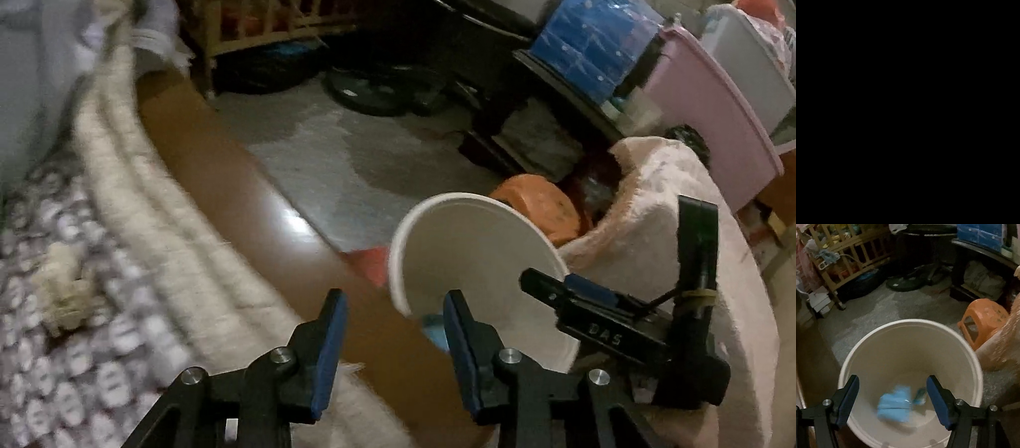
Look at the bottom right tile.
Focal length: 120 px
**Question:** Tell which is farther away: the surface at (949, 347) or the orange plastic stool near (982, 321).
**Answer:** The orange plastic stool near (982, 321).

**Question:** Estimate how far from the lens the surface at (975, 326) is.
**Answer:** 63.5 cm.

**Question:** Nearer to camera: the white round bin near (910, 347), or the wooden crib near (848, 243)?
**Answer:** The white round bin.

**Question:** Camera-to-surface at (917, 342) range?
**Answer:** 31.4 cm.

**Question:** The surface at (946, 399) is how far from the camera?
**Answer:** 8.0 cm.

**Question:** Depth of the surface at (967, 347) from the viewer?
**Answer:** 22.3 cm.

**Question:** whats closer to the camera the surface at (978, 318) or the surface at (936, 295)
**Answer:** The surface at (978, 318).

